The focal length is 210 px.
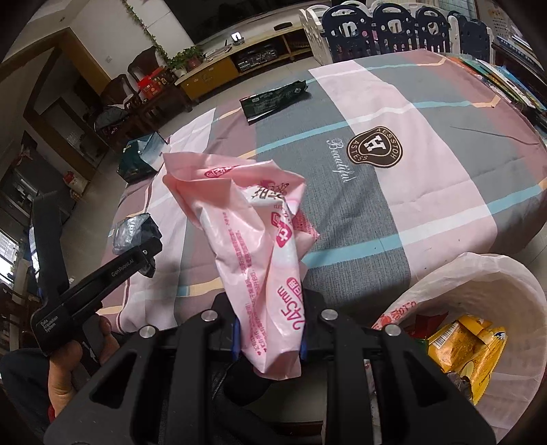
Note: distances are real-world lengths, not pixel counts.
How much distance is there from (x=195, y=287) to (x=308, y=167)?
217mm

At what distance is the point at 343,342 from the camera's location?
0.060 metres

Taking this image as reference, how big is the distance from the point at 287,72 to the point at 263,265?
85.14 inches

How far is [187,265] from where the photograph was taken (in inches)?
10.68

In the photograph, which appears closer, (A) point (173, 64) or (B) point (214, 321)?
(B) point (214, 321)

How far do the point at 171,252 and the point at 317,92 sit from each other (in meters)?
0.411

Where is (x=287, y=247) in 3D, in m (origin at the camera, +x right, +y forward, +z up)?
(0.007, 0.090, -0.011)

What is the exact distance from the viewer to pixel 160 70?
1750mm

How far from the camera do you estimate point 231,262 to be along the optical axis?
3.40 inches

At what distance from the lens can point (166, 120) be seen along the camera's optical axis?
2294mm

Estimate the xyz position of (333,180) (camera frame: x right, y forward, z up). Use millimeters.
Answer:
(78, 249, 52)

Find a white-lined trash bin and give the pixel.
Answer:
(485, 274)

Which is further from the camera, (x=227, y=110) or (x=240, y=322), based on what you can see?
(x=227, y=110)

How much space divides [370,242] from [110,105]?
3366mm

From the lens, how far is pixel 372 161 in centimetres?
23.9

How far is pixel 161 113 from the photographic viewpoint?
2.340 metres

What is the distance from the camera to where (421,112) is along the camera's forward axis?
245 mm

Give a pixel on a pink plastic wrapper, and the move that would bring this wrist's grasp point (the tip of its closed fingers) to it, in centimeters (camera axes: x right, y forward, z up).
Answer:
[260,240], offset (-0.6, -3.9, 2.9)
